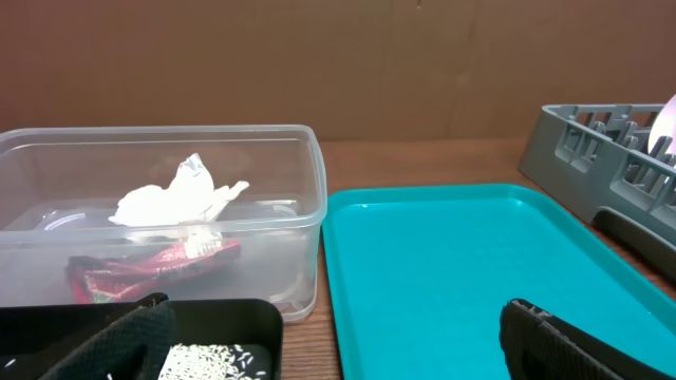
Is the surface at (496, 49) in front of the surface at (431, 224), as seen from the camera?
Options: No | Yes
No
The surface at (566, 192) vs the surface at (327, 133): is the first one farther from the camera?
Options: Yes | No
No
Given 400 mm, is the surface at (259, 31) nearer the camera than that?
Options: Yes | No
No
